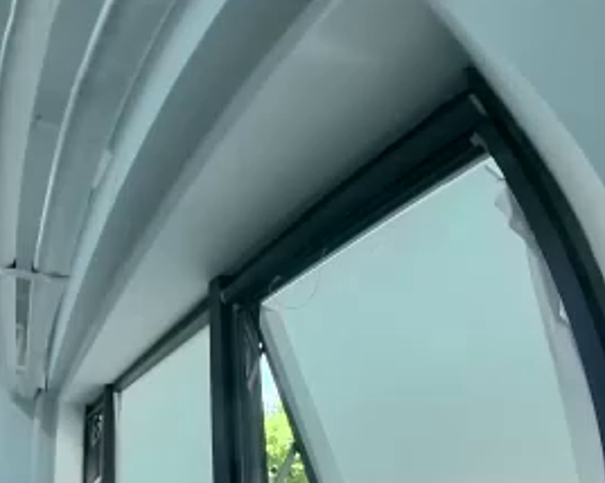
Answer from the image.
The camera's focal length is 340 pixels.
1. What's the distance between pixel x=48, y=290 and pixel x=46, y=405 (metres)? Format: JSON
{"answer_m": 2.402}
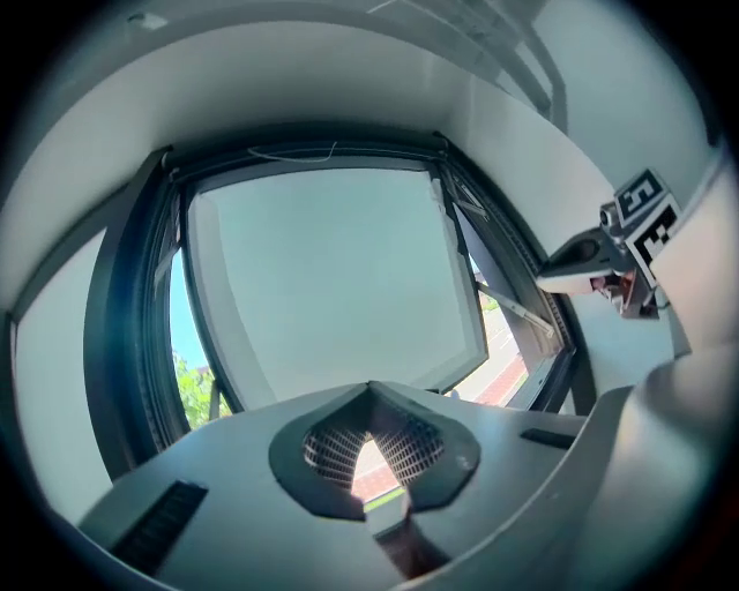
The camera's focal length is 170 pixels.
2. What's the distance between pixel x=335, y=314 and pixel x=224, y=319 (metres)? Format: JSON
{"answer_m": 0.268}
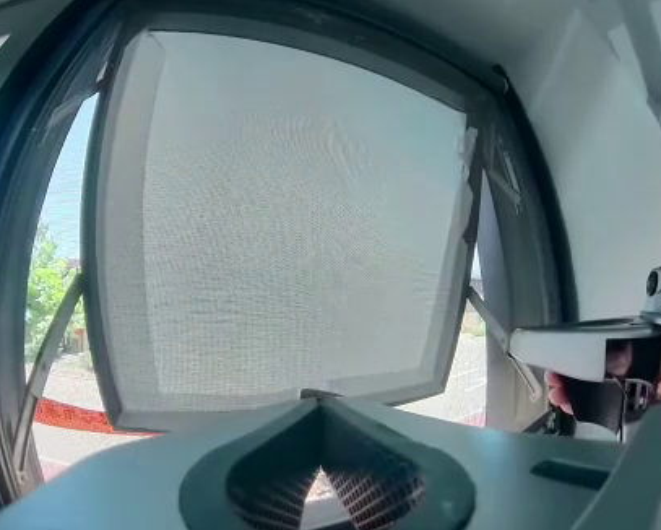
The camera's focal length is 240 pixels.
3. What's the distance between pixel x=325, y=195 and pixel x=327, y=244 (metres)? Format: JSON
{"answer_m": 0.094}
